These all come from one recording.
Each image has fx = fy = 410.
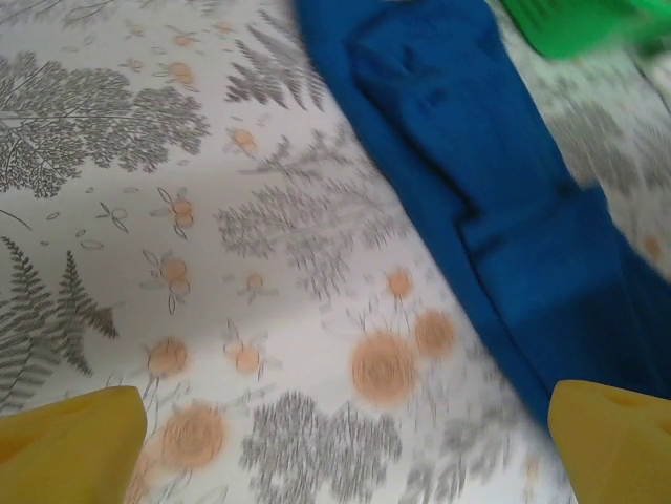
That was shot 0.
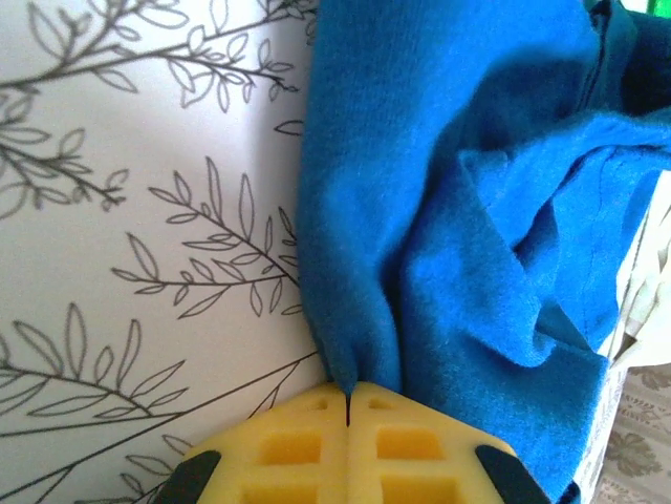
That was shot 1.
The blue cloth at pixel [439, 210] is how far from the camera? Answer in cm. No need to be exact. 9
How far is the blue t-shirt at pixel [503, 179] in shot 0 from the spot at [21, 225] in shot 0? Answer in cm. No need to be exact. 29
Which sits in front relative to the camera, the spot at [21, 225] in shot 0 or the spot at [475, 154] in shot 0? spot at [21, 225] in shot 0
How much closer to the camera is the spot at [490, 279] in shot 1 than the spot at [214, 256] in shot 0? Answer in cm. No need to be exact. 13
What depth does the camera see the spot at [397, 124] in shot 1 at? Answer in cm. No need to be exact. 7
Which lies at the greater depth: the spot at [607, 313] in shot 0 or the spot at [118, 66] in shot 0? spot at [607, 313] in shot 0
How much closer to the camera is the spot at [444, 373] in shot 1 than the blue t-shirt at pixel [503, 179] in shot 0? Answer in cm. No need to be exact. 19
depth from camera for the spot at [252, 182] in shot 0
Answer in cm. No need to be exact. 25
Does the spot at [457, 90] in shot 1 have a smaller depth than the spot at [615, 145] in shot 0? yes
